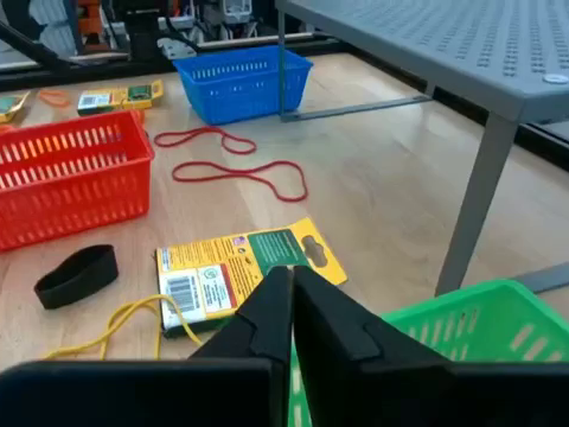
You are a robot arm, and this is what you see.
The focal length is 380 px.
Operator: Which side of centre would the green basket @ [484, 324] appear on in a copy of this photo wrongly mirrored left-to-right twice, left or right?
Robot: right
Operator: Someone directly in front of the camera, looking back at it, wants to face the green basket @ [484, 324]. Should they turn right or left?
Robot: left
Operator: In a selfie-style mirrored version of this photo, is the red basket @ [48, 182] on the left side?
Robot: no
